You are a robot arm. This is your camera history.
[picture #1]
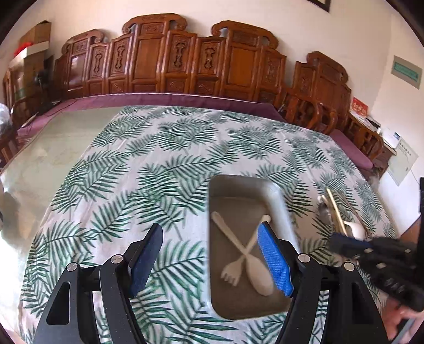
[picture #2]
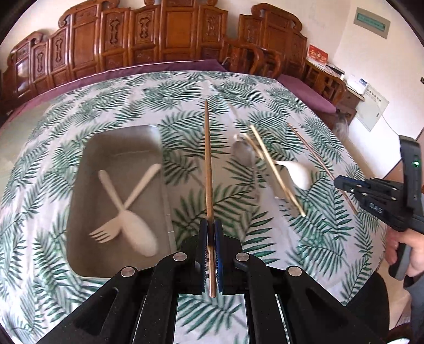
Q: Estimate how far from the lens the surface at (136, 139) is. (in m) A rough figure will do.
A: 0.25 meters
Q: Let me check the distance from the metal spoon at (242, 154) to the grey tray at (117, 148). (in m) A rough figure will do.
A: 0.21 meters
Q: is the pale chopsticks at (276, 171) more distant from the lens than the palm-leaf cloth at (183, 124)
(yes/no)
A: no
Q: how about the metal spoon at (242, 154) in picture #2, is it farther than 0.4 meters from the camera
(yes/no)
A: no
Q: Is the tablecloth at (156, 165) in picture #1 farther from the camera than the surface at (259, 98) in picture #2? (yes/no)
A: no
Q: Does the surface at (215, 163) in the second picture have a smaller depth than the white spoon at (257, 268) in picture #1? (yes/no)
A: no
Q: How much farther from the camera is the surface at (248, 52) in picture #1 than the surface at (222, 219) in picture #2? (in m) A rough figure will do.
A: 0.80 meters
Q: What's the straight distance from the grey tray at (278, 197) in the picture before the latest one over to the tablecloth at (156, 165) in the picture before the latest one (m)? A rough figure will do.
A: 0.25 meters
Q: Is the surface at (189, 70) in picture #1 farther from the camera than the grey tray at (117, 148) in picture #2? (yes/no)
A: yes
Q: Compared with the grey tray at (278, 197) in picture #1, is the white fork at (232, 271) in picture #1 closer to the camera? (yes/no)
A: yes
